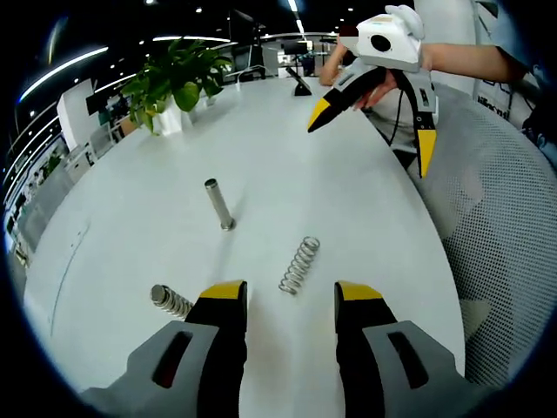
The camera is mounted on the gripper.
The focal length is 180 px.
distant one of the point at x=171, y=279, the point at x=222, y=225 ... The point at x=222, y=225.
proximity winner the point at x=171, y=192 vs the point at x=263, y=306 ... The point at x=263, y=306.
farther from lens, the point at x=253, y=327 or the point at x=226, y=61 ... The point at x=226, y=61.
